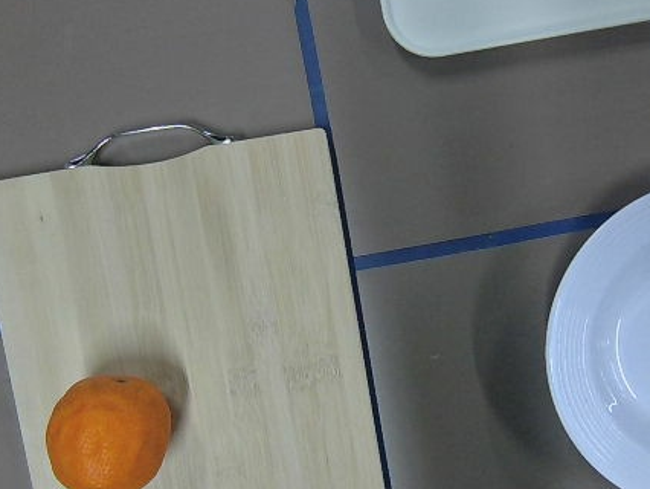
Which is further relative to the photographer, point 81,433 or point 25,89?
point 25,89

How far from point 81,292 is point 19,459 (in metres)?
0.13

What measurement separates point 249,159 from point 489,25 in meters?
0.18

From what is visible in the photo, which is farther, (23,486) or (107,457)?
(23,486)

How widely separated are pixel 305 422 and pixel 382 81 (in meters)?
0.24

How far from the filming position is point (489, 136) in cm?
48.3

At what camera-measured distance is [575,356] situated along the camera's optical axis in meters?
0.46

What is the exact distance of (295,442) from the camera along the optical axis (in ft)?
1.61

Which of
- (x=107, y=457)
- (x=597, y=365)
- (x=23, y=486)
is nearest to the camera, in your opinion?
(x=107, y=457)

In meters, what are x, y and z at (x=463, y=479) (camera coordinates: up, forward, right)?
(-0.168, 0.497, 0.099)

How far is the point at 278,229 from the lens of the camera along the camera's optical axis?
0.48m

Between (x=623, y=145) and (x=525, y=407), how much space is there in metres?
0.20

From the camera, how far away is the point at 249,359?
1.600 feet

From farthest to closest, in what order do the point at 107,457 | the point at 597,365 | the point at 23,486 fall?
the point at 23,486 > the point at 597,365 > the point at 107,457

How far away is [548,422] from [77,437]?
315 millimetres

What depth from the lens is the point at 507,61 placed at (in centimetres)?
47.9

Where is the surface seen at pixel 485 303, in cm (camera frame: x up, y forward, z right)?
(-4.1, 49.0, 11.3)

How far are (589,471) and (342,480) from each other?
0.18m

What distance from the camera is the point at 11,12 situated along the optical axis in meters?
0.49

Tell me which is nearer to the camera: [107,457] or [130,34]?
[107,457]

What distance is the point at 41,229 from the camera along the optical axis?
1.598ft

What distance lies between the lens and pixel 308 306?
485mm

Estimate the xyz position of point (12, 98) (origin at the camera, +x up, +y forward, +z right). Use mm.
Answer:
(99, 496, -212)
